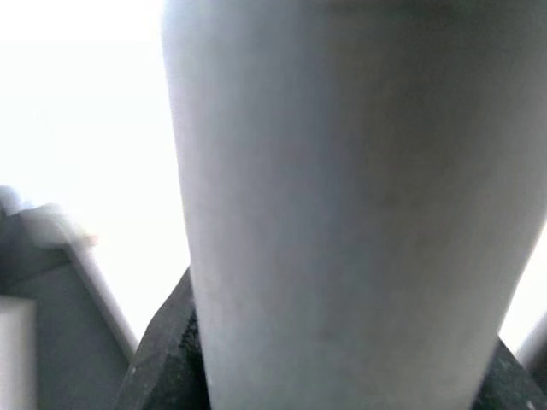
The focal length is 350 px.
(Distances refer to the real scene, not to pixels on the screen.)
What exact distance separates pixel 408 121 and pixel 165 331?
5.4 centimetres

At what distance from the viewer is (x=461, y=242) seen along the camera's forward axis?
4.9 cm

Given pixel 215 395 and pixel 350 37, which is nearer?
pixel 350 37

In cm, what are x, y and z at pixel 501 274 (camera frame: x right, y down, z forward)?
(3.6, 1.2, 5.5)

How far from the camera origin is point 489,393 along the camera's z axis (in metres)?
0.063

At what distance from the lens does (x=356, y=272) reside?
4.8 centimetres

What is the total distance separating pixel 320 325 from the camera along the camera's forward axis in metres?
0.052

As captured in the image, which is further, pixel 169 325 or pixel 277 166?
pixel 169 325

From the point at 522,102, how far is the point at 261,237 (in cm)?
3.7

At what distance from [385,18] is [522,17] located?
0.056 feet

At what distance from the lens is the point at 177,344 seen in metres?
0.061

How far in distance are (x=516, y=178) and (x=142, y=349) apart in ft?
0.217

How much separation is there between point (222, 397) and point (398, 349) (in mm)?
32

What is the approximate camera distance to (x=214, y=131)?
45mm

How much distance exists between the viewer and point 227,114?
4.3 centimetres

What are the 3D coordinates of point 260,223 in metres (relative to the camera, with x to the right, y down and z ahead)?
(-0.002, 0.003, 0.048)

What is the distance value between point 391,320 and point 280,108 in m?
0.035

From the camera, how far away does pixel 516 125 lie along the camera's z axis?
0.144 feet

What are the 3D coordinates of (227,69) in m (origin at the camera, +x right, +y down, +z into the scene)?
(-0.006, -0.016, 0.041)

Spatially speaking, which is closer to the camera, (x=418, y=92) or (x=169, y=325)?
(x=418, y=92)

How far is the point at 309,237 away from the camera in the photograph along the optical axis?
4.7 centimetres
